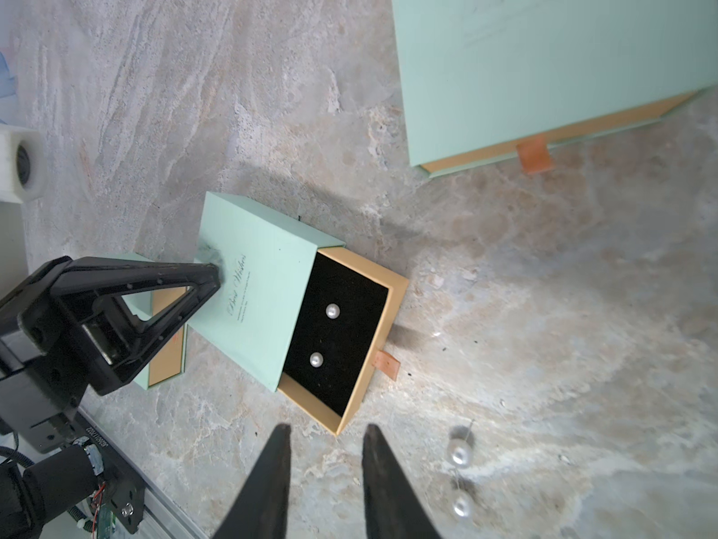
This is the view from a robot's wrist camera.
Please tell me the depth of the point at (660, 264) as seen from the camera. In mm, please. 137 millimetres
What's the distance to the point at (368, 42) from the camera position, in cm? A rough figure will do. 18 centimetres
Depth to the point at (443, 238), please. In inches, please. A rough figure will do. 7 inches
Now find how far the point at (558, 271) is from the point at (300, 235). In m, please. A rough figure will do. 0.13 metres
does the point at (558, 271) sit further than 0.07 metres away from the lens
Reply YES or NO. YES
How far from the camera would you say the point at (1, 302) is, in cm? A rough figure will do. 13 centimetres
